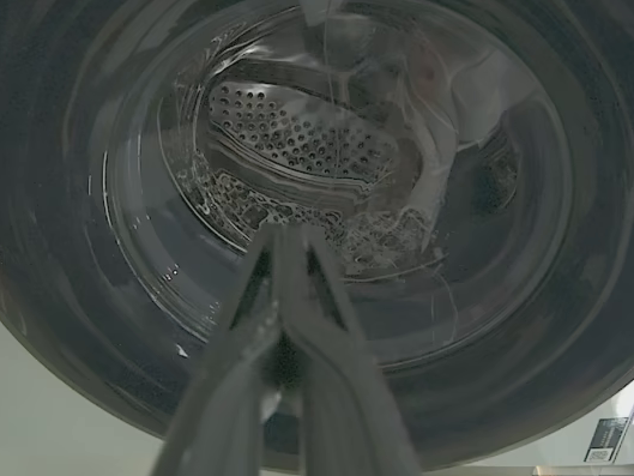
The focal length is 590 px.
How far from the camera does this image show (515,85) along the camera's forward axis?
31.2cm

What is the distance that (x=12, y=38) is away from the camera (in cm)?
26.6

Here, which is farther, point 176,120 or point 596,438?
point 596,438

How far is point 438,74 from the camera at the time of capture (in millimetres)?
323

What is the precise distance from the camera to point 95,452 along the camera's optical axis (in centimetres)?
52.1

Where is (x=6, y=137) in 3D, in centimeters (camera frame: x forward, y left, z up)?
(30.1, 16.6, 5.4)

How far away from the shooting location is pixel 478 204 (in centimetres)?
36.6

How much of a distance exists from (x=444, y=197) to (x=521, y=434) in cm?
19.2

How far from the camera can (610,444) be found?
50.3 centimetres

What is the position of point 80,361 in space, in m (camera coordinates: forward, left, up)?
(0.408, 0.167, -0.088)

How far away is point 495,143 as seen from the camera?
0.339m

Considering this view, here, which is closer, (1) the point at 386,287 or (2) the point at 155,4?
(2) the point at 155,4

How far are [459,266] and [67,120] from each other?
0.849 ft

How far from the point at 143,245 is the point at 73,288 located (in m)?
0.053

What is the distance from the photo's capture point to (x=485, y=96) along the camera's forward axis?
0.323 m

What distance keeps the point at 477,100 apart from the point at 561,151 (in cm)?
5.2

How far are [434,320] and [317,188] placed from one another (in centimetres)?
12.9

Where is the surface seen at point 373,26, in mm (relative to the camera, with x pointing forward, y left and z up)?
(308, -30, 112)

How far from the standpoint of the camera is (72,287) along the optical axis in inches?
14.88

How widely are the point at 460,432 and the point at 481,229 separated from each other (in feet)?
0.547

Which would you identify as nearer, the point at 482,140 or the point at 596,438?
the point at 482,140
